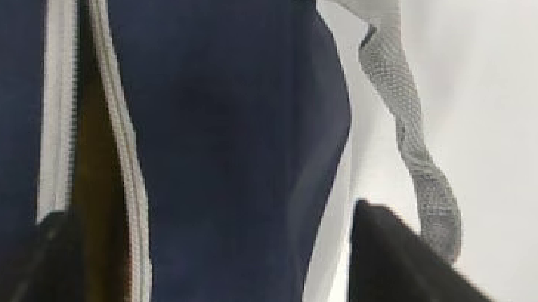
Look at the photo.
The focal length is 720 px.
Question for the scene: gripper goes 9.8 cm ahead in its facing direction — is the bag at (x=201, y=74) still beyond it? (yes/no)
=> No.
